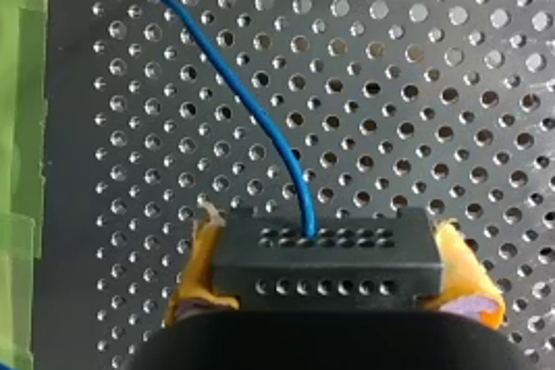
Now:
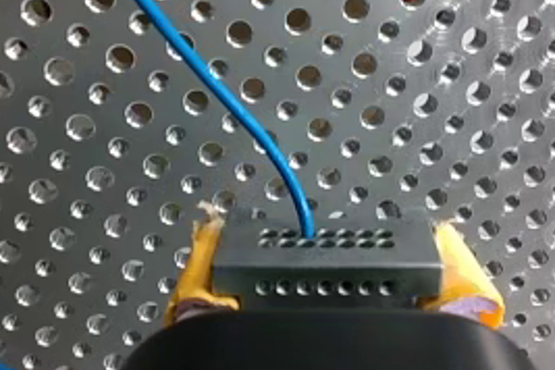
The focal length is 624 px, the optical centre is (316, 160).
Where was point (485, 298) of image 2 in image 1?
on the gripper
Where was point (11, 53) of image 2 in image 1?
hidden
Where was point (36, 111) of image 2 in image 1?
hidden
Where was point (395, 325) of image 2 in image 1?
on the gripper
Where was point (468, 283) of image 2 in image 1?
on the gripper
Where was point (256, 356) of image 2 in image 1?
on the gripper
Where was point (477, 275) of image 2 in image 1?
on the gripper
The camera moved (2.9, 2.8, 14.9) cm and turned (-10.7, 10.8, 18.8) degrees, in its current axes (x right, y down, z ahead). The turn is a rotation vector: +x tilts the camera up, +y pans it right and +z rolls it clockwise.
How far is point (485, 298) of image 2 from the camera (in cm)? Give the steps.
Match in image 1: it moves with the camera, so can't triangulate
Depth ≈ 11.3 cm
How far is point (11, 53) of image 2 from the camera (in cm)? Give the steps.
Match in image 1: hidden, so can't triangulate
Depth ≈ 20.2 cm
